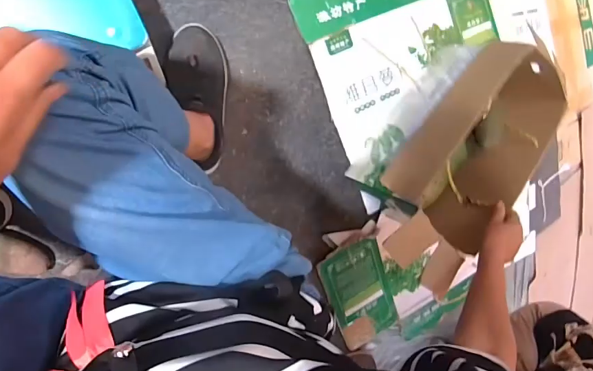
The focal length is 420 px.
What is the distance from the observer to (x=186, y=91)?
604 mm

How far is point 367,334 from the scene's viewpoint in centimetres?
93.1

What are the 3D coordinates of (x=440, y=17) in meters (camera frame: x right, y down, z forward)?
(0.313, -0.349, 0.808)

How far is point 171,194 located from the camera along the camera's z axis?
0.339 m

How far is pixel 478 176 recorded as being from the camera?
2.261 ft

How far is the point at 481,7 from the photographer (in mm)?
831

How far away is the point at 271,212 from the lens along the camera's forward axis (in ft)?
2.567

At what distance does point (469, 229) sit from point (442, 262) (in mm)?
125

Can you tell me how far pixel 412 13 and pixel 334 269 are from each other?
0.546 metres

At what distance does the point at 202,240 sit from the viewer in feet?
1.178

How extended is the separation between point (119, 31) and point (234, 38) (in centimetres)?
21.1

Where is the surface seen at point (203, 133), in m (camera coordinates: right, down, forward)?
(-0.132, -0.076, 0.593)

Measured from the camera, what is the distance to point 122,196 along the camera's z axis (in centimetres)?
30.2

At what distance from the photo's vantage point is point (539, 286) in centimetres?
116.5

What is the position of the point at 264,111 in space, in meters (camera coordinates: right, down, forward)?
(-0.054, -0.128, 0.731)
